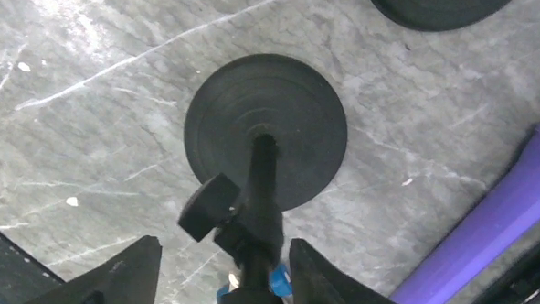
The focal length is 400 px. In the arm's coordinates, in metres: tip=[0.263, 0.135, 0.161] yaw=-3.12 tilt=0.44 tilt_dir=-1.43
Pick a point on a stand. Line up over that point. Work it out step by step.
Stand: pixel (266, 133)
Going straight down, the gripper lands at: (225, 228)
Offset right in the picture ≈ 0.016 m
Offset up in the picture ≈ 0.002 m
Picture right, in the arm's axes = (cos(yaw), sin(yaw)) = (cos(-3.12), sin(-3.12)) = (-1.000, -0.022)
Picture up, in the arm's axes = (-sin(yaw), cos(yaw)) = (0.022, -1.000)
Move = offset right × picture right + offset up × picture up = 0.016 × (-1.000, -0.022) + 0.002 × (0.022, -1.000) = (-0.016, -0.002) m
New position = tip + move = (0.263, 0.135) + (-0.016, -0.002) = (0.247, 0.133) m
Distance to move = √((-0.016)² + (-0.002)²) = 0.016 m
Already lined up (within 0.02 m)? 0.016 < 0.02, so yes
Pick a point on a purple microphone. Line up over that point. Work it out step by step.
Purple microphone: pixel (520, 207)
Going straight down, the gripper lands at: (225, 228)
Offset right in the picture ≈ 0.190 m
Offset up in the picture ≈ -0.042 m (as if seen from straight overhead; perspective puts the point's pixel above the landing spot)
Picture right, in the arm's axes = (cos(yaw), sin(yaw)) = (cos(-3.12), sin(-3.12)) = (-1.000, -0.022)
Picture up, in the arm's axes = (-sin(yaw), cos(yaw)) = (0.022, -1.000)
Move = offset right × picture right + offset up × picture up = 0.190 × (-1.000, -0.022) + (-0.042) × (0.022, -1.000) = (-0.191, 0.038) m
New position = tip + move = (0.263, 0.135) + (-0.191, 0.038) = (0.072, 0.173) m
Distance to move = √((-0.191)² + 0.038²) = 0.195 m
Already lined up (within 0.02 m)? 0.195 ≥ 0.02, so no
